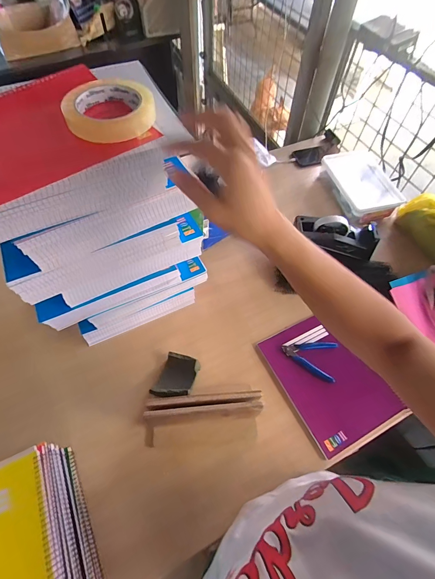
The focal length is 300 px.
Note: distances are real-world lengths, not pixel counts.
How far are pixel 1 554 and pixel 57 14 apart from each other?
2.262 meters

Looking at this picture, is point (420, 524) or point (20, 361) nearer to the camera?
point (420, 524)

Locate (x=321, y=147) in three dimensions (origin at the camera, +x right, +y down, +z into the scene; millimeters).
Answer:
(386, -527, 1117)

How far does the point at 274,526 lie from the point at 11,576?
353 millimetres

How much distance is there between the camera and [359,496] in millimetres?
243

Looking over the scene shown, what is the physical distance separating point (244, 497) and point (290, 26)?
138.7cm

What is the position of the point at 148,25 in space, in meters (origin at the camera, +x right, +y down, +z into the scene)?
(-0.404, -1.555, 1.775)

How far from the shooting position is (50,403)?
0.637m

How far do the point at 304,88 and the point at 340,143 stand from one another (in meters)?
0.225

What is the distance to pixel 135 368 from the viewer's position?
2.172ft

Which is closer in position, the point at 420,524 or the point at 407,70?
the point at 420,524

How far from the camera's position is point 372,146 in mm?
976

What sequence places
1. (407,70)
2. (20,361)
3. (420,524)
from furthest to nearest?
1. (407,70)
2. (20,361)
3. (420,524)

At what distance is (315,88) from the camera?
100.1 cm

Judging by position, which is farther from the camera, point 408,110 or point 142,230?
point 408,110

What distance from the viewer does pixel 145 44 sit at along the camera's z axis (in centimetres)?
187.8

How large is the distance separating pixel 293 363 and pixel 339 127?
0.877m

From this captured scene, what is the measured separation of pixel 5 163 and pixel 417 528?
0.492 meters

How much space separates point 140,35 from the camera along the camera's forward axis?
1833 mm

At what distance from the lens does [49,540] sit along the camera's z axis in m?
0.377

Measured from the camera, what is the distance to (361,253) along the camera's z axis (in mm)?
762

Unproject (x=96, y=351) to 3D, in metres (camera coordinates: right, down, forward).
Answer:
(-0.268, 0.138, 0.666)

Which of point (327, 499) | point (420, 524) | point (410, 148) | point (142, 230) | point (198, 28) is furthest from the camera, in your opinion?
point (198, 28)
